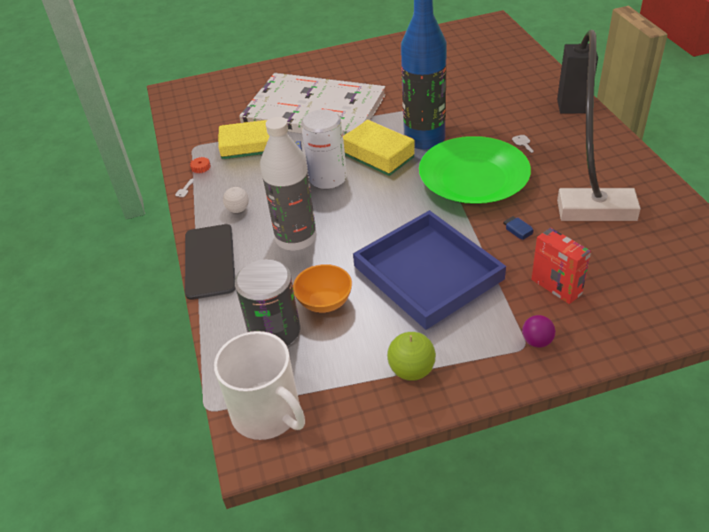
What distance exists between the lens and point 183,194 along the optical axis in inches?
49.90

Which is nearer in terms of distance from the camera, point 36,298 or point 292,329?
point 292,329

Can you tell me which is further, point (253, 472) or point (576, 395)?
point (576, 395)

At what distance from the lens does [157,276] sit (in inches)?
90.18

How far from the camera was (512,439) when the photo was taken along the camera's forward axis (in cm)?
178.2

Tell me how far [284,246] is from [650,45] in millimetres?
1686

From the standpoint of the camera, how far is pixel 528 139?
1311 millimetres

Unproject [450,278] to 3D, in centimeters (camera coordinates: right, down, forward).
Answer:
(14.2, 1.9, 107.5)

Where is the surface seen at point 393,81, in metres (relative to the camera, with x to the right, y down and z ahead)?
(0.081, -0.379, 1.497)

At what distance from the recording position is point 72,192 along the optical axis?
2.638 meters

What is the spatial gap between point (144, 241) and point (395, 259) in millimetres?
1507

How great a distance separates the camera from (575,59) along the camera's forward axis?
1.287m

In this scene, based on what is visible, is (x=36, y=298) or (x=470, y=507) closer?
(x=470, y=507)

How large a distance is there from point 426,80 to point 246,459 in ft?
2.255

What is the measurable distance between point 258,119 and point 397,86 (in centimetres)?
29.6

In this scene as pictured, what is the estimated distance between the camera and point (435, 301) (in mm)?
1044

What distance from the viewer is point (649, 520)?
5.290ft
